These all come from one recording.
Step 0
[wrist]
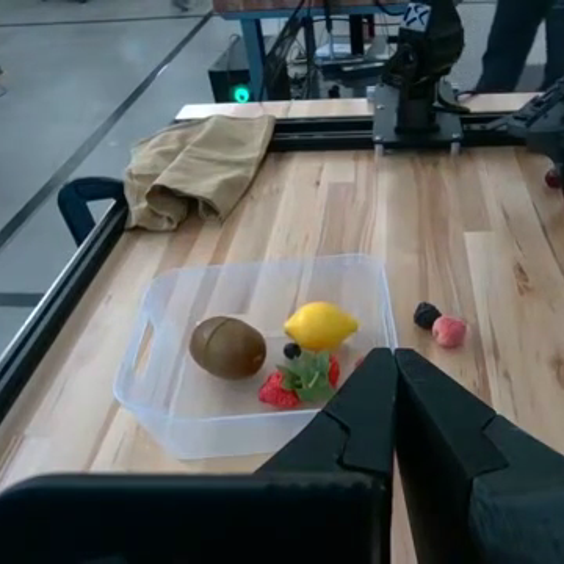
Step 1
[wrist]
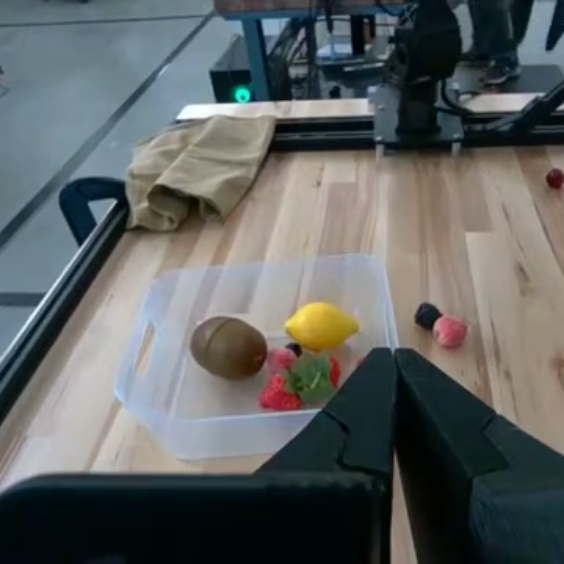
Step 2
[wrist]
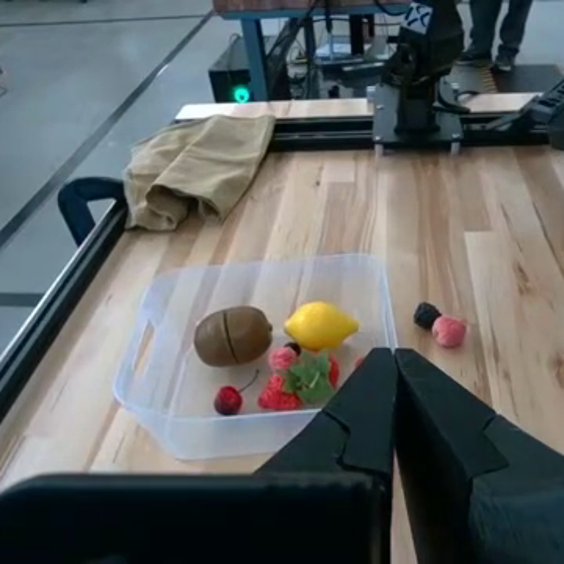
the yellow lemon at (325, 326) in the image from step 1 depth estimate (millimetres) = 429
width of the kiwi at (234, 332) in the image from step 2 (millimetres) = 65
